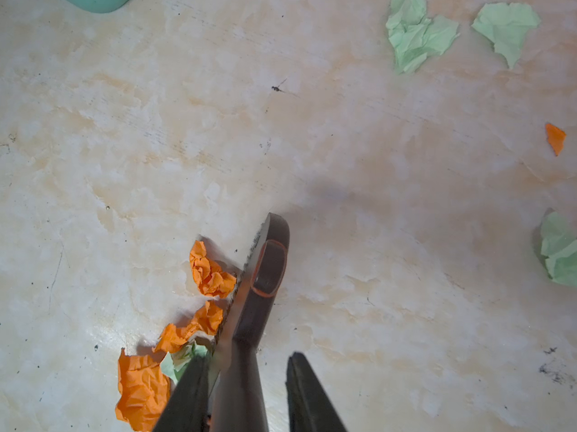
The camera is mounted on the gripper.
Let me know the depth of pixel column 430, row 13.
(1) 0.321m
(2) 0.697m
(1) 0.321m
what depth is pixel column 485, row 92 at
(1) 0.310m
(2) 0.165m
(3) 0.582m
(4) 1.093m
(1) 0.310m
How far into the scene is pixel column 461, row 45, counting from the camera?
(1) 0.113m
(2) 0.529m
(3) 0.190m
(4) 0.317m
(4) 0.317m
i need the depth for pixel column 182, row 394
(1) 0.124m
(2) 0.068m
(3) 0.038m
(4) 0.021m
(2) 0.068m
